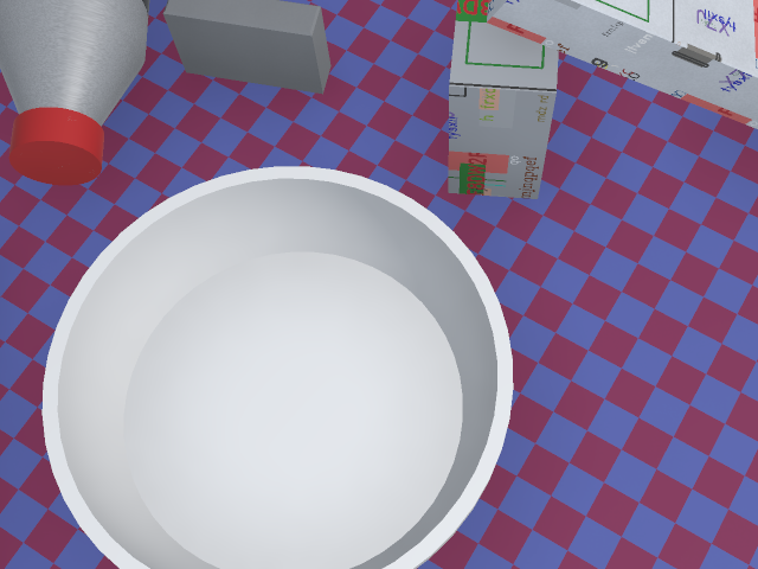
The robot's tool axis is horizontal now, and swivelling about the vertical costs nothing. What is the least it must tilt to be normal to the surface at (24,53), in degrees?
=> 58
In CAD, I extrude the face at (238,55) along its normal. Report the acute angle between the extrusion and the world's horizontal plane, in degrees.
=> 0
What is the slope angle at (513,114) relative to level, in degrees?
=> 90
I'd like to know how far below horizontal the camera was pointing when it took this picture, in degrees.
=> 66
